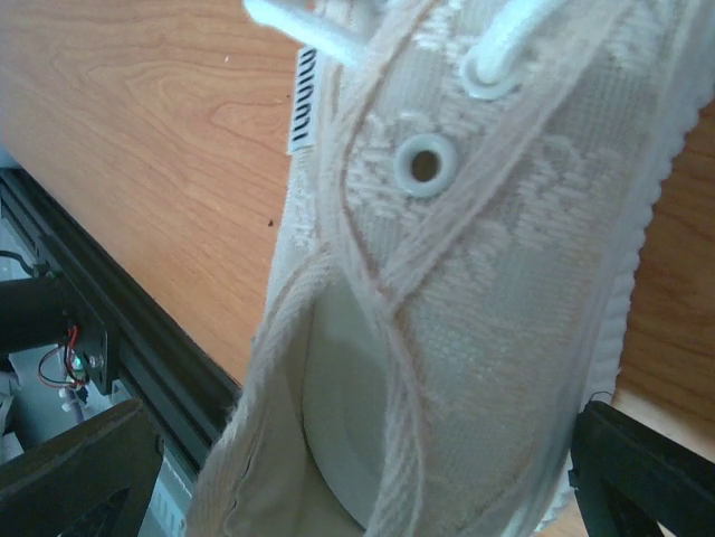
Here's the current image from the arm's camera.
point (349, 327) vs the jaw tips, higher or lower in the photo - Higher
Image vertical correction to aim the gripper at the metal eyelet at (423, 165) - Up
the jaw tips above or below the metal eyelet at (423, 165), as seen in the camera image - Below
